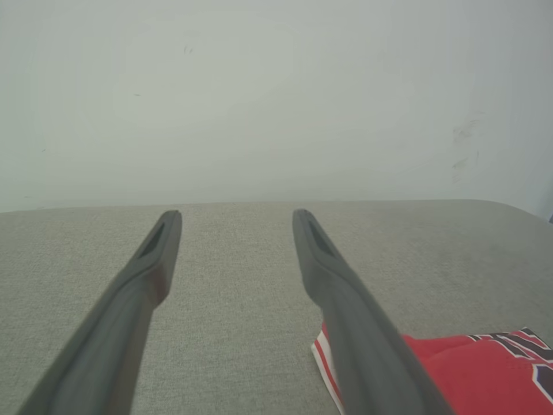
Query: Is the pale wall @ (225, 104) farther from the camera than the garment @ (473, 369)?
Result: Yes
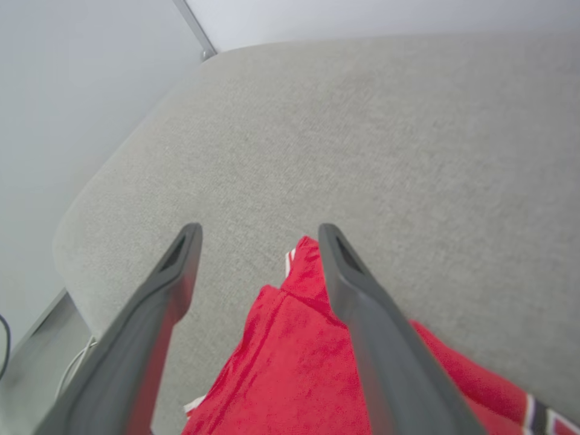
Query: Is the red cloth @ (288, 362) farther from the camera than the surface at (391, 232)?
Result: No
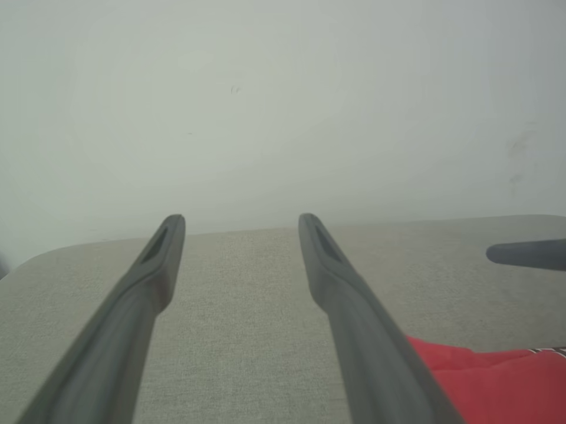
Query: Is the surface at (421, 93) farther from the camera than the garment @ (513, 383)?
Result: Yes
